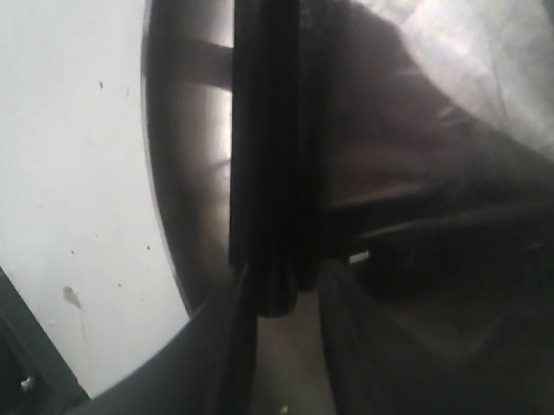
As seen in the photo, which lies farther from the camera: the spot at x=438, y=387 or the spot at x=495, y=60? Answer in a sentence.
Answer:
The spot at x=495, y=60 is deeper.
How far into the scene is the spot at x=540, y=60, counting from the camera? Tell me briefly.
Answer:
About 94 mm.
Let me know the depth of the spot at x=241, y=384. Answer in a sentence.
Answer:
It's about 95 mm away.
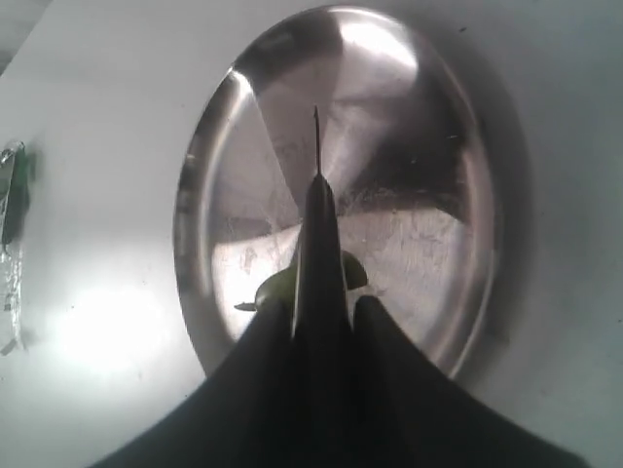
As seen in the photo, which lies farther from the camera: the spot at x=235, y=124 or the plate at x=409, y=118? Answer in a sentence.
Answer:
The spot at x=235, y=124 is deeper.
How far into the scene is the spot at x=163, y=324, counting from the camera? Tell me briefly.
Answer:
About 408 mm.
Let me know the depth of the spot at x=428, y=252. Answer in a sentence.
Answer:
It's about 243 mm away.
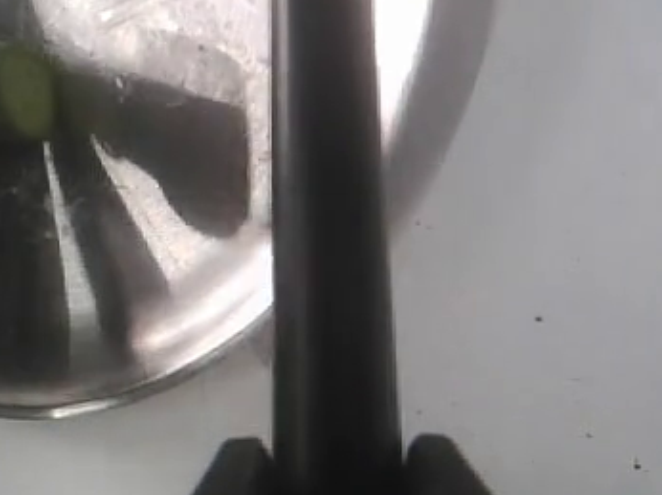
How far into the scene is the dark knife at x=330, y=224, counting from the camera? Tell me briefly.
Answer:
About 114 mm.
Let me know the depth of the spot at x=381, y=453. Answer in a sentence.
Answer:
It's about 106 mm away.
